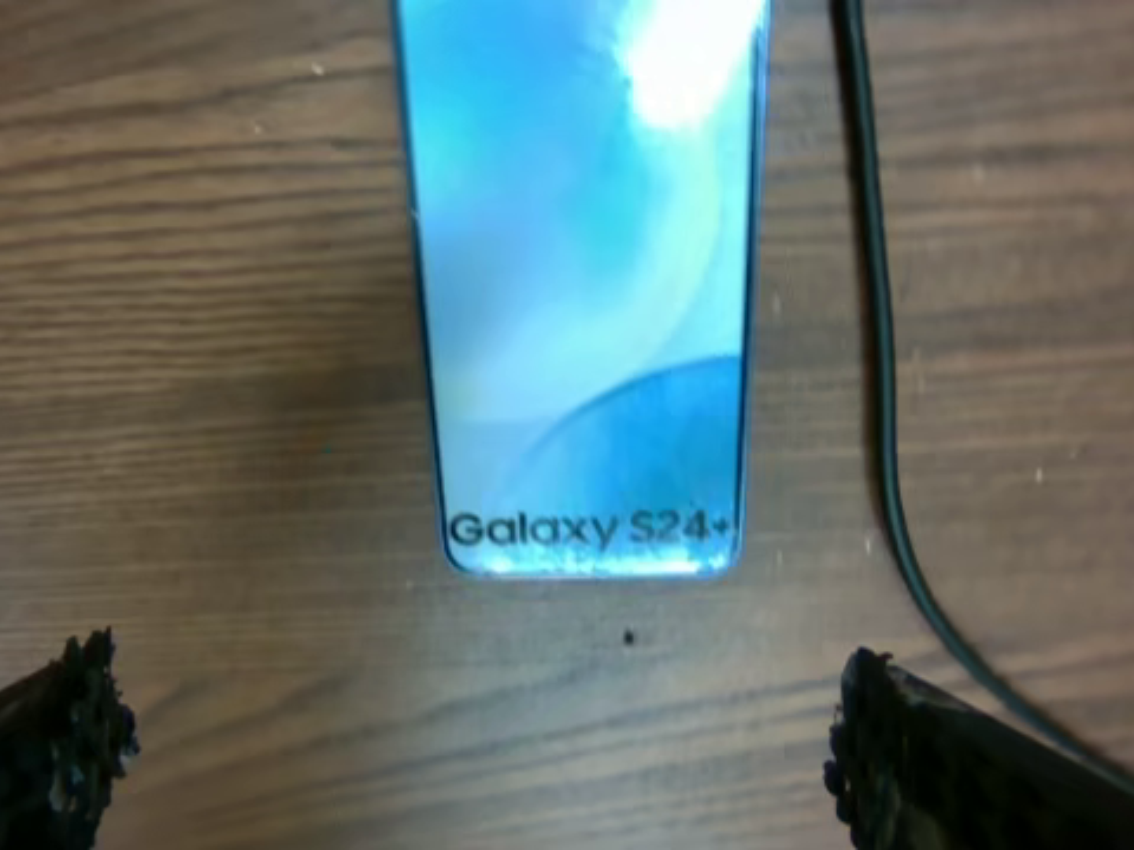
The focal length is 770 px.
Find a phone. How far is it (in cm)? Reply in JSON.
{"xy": [584, 102], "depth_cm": 15.9}
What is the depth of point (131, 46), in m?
0.172
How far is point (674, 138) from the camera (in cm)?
16.0
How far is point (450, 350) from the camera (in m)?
0.180
